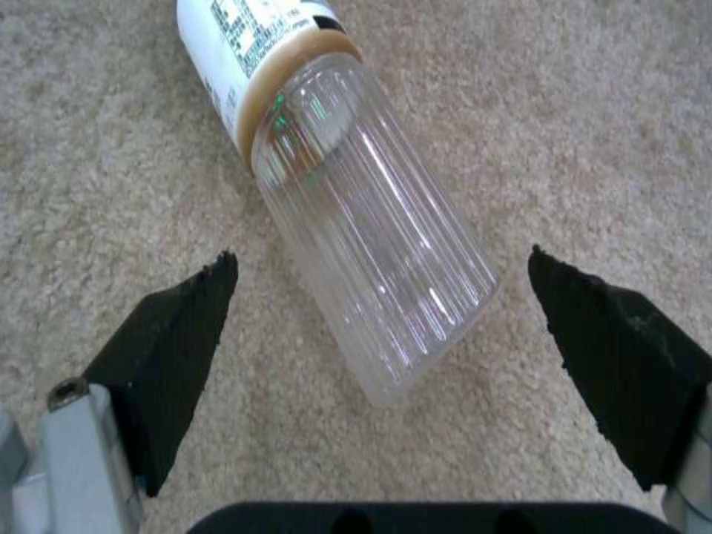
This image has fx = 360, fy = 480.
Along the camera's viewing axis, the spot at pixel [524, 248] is 16.2 cm out.
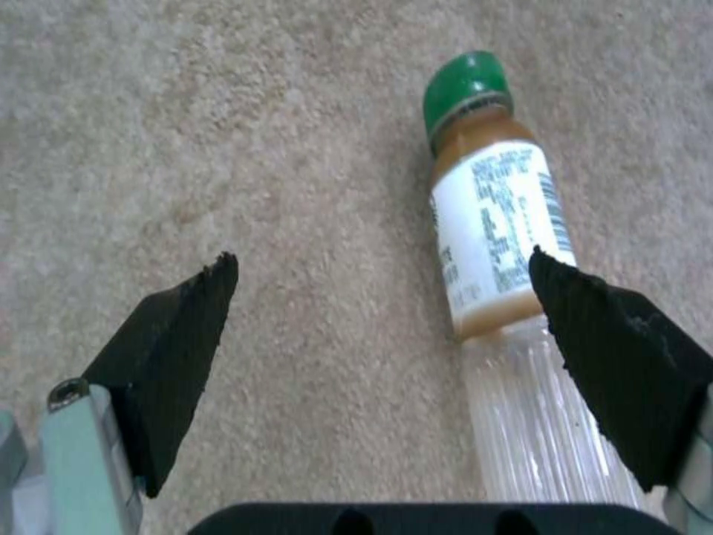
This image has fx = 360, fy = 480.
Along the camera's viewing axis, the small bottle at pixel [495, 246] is 13.6 cm out.
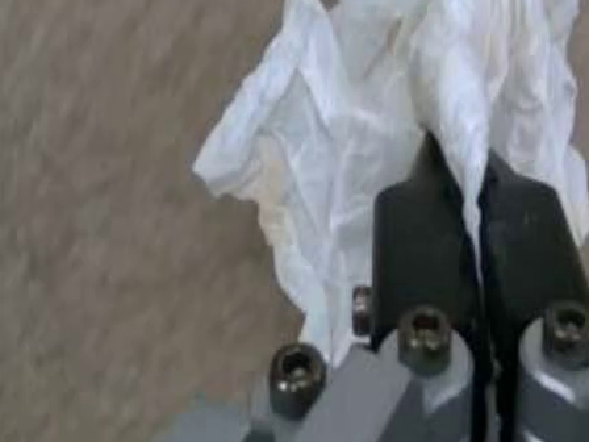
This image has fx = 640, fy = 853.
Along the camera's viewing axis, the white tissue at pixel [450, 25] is 12.0 cm out.
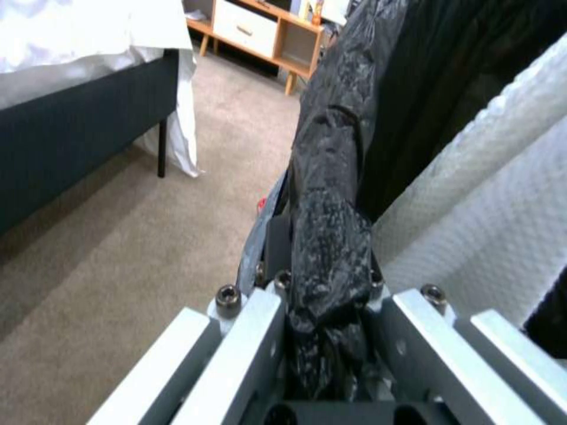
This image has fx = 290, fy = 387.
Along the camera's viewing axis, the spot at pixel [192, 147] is 107.4 cm out.
